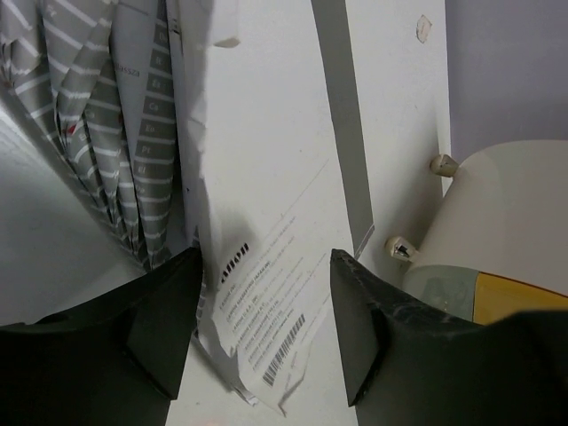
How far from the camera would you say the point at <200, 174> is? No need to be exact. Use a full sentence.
Along the camera's viewing axis, the point at <200, 174> is 16 centimeters out.
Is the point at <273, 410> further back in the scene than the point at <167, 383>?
Yes.
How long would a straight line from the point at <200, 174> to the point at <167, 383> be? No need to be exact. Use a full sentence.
The real-world distance between the point at <200, 174> and the point at <167, 383> is approximately 9 centimeters.
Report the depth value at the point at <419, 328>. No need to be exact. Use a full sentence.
The photo places the point at <419, 328> at a depth of 6 centimeters.
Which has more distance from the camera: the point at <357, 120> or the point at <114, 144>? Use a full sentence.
Between the point at <114, 144> and the point at <357, 120>, the greater distance from the camera belongs to the point at <357, 120>.
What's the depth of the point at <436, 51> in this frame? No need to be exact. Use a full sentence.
The camera is separated from the point at <436, 51> by 35 centimeters.
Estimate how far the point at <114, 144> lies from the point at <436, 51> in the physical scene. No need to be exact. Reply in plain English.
Straight-line distance, the point at <436, 51> to the point at <114, 144>: 34 centimeters.
